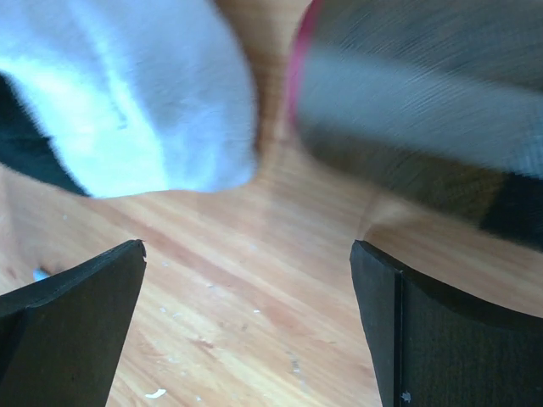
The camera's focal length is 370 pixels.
Determine whether the point at column 465, row 337 or the blurred grey plaid case at column 456, row 109 is closer to the camera.
The point at column 465, row 337.
Tell me the distance between the blurred grey plaid case at column 456, row 109 and the point at column 496, row 187.
2.9 centimetres.
Find the distance between the point at column 496, row 112 and the camera.
11.4 centimetres.
6 centimetres — is the point at column 523, row 36 closer than that to the camera?
No.
